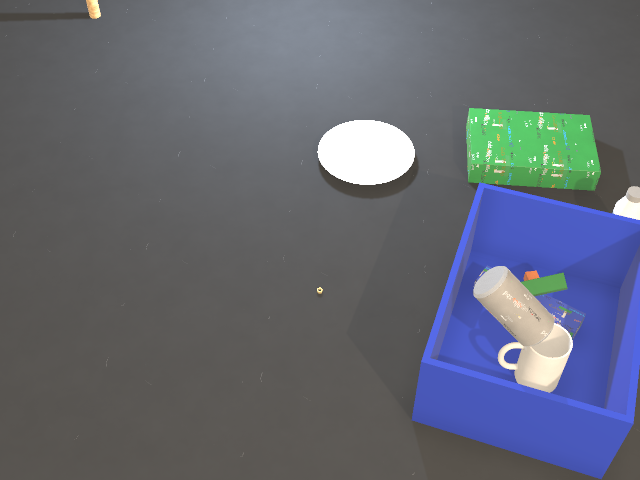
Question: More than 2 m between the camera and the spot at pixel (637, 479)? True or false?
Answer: false

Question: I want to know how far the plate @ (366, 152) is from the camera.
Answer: about 1.71 m

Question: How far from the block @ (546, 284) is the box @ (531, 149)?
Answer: about 0.38 m

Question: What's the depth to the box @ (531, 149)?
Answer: about 1.64 m

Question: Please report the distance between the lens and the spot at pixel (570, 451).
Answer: about 1.19 m

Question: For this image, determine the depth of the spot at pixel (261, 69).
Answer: about 1.92 m

